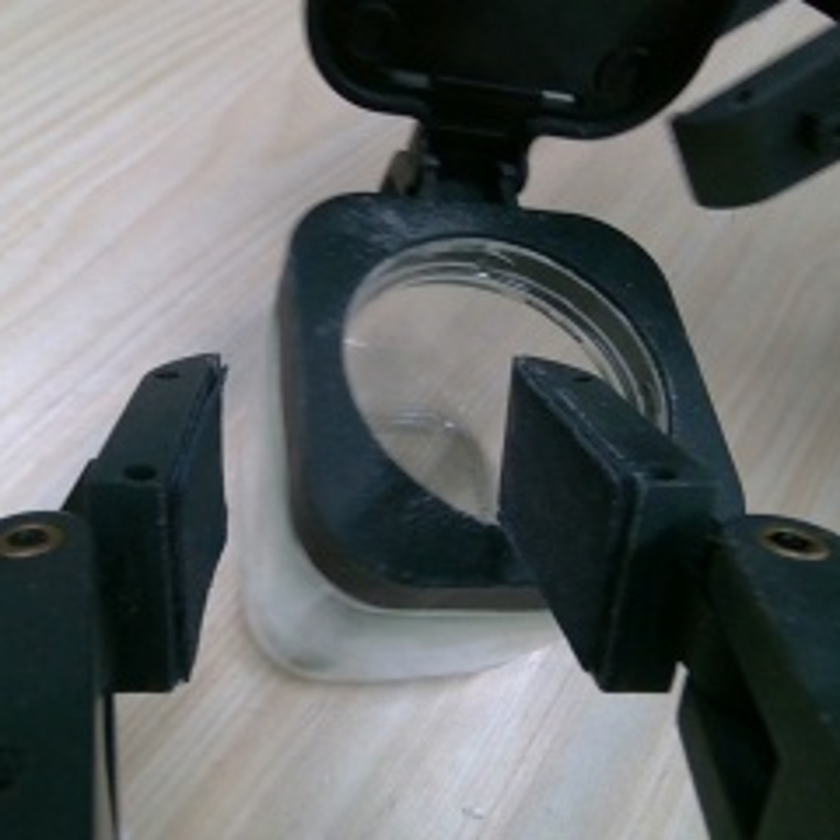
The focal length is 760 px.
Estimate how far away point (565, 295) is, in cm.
14.6
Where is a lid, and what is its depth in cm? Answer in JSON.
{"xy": [523, 68], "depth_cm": 13.6}
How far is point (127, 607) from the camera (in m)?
0.075
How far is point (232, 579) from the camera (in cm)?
18.4
